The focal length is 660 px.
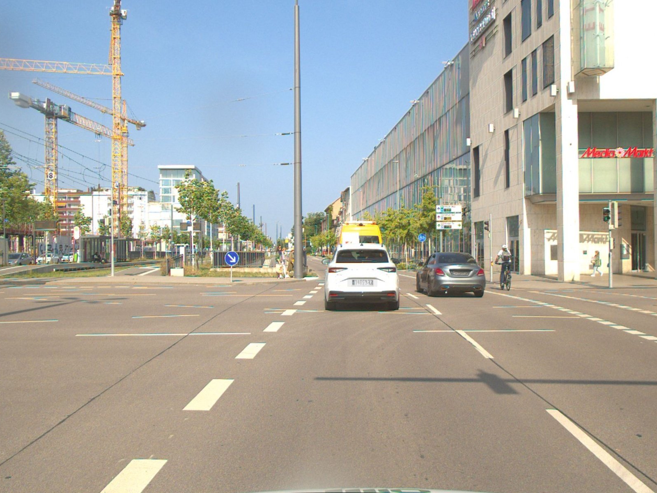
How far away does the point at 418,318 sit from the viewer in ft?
46.1

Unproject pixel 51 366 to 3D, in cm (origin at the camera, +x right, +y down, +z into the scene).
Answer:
(-349, 144, 843)

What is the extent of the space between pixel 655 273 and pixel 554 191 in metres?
6.96

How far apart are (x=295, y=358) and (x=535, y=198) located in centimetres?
3372

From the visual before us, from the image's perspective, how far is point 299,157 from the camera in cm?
3542

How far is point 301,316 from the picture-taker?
1465 centimetres

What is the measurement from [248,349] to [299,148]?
86.1 ft

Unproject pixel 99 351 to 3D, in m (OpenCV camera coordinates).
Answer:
(-3.32, 1.44, 9.67)

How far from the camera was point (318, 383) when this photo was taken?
746 cm

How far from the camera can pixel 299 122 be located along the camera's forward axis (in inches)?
1396

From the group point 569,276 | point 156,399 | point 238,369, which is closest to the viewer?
point 156,399

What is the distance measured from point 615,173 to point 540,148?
179 inches

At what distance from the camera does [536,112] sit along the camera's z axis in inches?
1508

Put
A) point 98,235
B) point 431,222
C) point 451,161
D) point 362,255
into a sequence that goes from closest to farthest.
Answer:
point 362,255 < point 431,222 < point 451,161 < point 98,235

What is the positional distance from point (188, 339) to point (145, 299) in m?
9.55

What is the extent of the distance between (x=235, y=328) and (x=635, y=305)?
1055 cm

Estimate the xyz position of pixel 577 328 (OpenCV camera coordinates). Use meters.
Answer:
(4.66, 1.46, 12.33)

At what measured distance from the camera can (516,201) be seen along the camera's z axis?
42.0 metres

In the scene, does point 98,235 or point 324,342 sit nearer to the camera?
point 324,342

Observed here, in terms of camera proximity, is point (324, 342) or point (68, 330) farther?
point (68, 330)

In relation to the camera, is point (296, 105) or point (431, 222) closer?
point (296, 105)

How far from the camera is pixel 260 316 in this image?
14.5m

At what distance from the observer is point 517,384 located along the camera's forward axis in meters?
7.47
